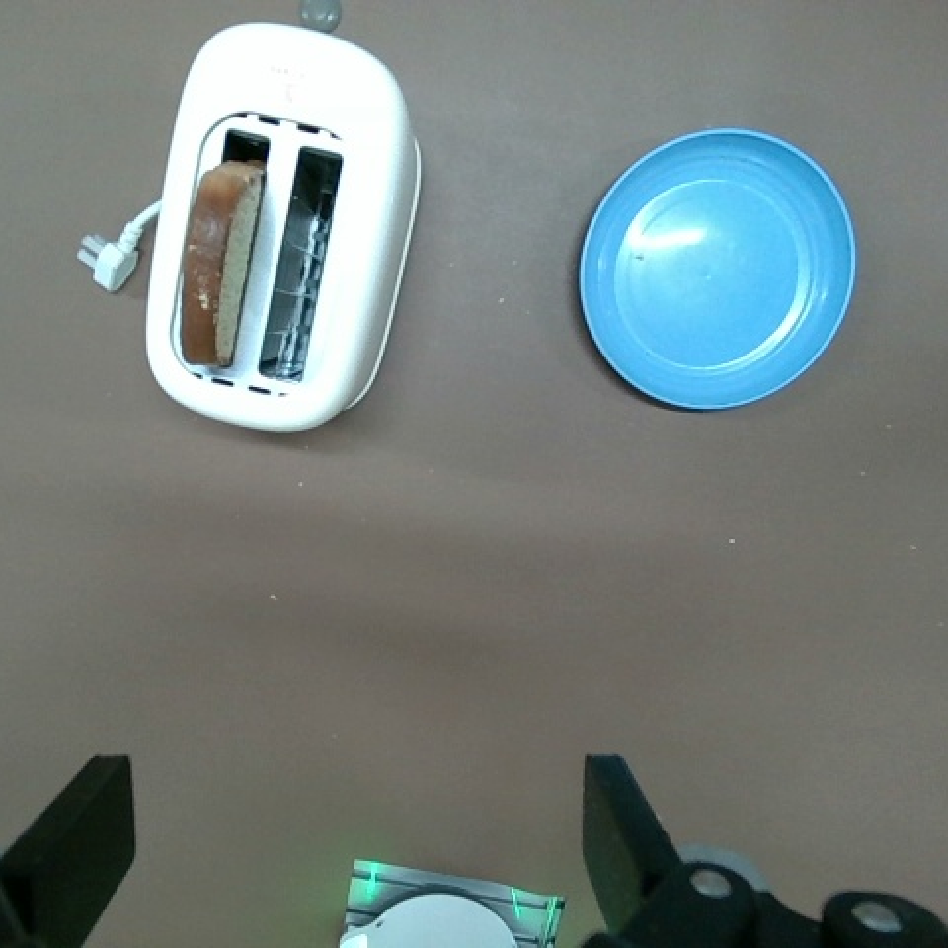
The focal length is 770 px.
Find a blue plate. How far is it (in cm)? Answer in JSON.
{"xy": [715, 275], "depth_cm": 57.0}
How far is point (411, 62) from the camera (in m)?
0.553
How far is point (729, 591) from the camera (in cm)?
62.8
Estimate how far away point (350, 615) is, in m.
0.643
